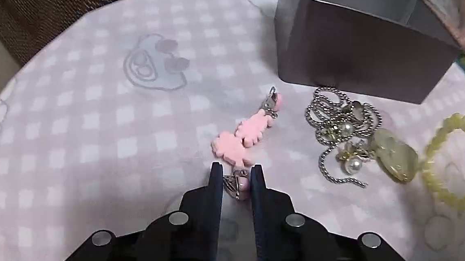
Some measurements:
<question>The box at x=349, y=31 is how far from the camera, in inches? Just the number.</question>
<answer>5.4</answer>
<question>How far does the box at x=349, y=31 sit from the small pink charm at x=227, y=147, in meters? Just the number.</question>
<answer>0.101</answer>
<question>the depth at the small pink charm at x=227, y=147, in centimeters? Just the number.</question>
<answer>13.8</answer>
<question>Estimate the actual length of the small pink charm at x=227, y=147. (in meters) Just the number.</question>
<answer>0.022</answer>
